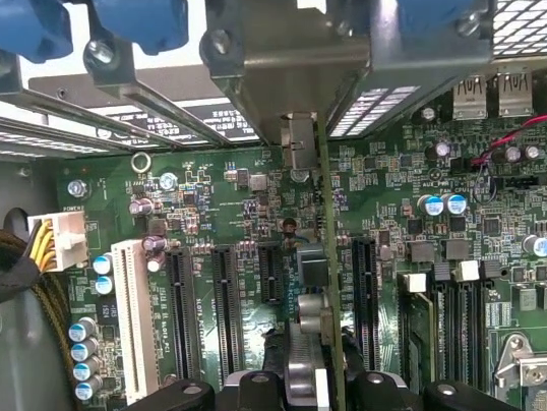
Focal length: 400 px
estimated 3D distance, point 511,90 to point 133,237:
16.8 cm
range to point 240,379:
10.5 cm
3D distance between point 0,86 and point 506,22:
11.8 cm
